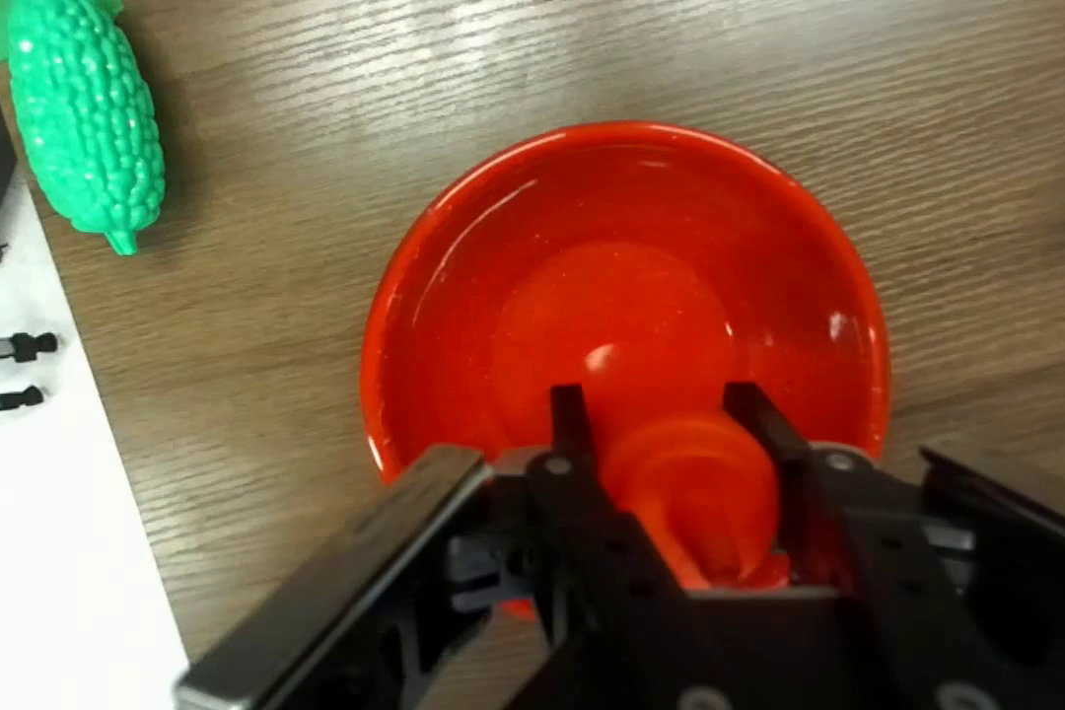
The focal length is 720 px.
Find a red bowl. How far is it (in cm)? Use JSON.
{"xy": [608, 296], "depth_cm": 27.1}
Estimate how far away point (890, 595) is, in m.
0.087
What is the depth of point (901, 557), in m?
0.095
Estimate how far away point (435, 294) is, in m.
0.244
